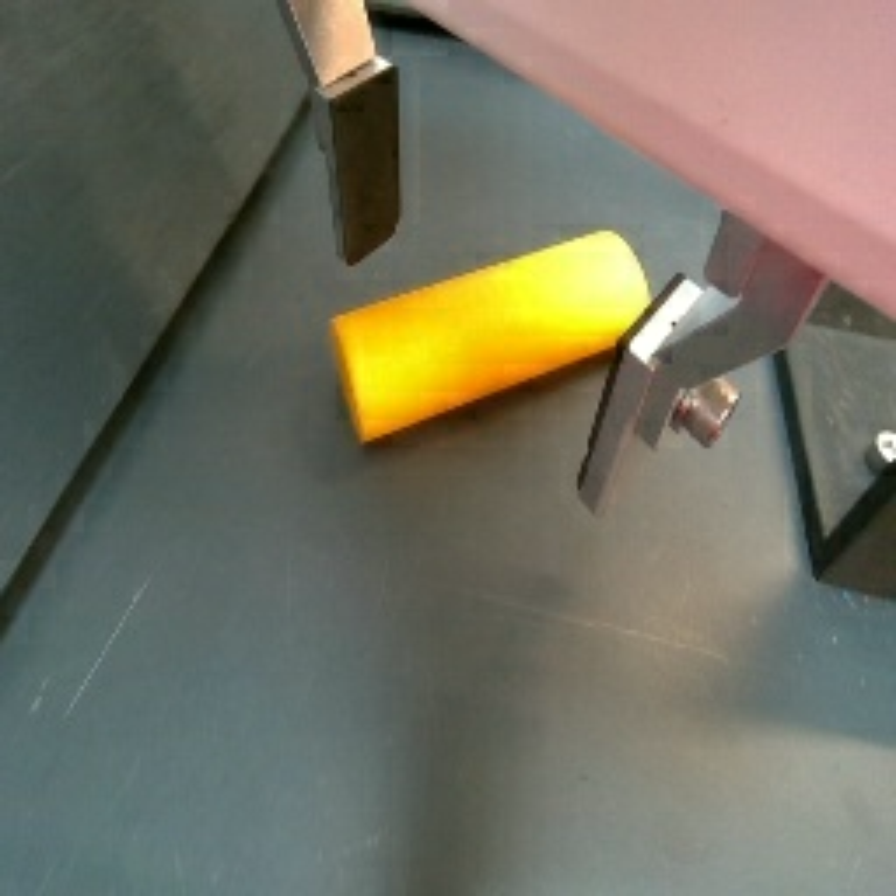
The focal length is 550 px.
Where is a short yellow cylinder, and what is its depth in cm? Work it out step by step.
Location: (407, 358)
Opposite edges: (344, 381), (646, 280)
Size in the image = √((646 - 344)² + (381 - 280)²) = 318 px
Real size ≈ 10.1 cm
Depth = focal length × real size / size in the image = 550 × 10.1 / 318 = 17.5 cm
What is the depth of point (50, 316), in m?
0.155
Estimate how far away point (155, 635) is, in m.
0.140
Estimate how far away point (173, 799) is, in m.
0.122
